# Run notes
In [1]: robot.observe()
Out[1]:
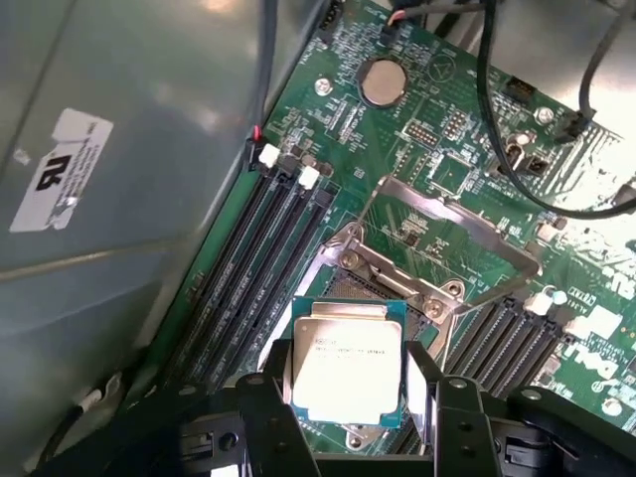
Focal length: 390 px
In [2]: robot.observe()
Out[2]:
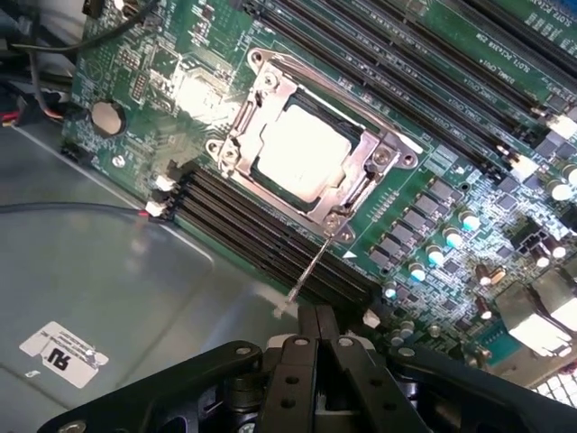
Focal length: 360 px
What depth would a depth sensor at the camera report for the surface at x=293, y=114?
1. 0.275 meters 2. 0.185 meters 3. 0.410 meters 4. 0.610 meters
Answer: 2
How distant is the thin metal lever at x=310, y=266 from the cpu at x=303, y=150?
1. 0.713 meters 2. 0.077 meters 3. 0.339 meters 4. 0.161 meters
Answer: 2
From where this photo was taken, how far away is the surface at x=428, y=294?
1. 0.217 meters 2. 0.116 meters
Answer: 1
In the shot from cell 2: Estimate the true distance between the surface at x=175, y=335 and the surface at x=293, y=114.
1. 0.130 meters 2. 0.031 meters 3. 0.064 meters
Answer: 1
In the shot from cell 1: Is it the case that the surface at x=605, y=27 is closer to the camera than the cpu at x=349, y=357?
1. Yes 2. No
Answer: 2
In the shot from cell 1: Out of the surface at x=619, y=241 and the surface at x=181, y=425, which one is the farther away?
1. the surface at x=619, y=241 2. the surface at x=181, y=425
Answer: 1
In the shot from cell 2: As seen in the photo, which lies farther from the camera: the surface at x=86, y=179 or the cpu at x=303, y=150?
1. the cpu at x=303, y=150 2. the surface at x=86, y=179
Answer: 2
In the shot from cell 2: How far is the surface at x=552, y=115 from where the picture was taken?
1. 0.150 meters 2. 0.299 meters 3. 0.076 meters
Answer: 1
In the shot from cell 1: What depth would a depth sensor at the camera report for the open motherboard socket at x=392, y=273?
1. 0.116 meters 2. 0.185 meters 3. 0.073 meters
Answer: 2
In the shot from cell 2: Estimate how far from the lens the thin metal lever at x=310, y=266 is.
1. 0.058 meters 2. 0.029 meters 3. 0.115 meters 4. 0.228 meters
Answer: 4
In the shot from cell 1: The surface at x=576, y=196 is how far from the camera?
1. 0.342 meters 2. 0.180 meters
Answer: 2
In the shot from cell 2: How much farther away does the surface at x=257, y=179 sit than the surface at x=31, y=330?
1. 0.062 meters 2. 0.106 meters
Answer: 1
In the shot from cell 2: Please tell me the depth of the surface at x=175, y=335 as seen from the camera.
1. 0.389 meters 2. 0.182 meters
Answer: 2
